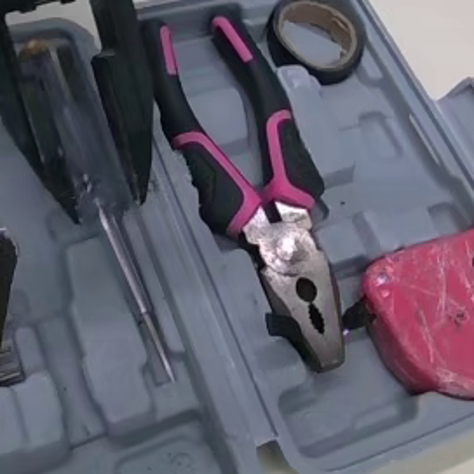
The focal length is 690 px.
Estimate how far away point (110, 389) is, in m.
0.216
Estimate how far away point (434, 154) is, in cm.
28.4
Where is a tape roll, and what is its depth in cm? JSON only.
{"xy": [297, 14], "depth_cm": 30.7}
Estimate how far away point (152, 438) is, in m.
0.216
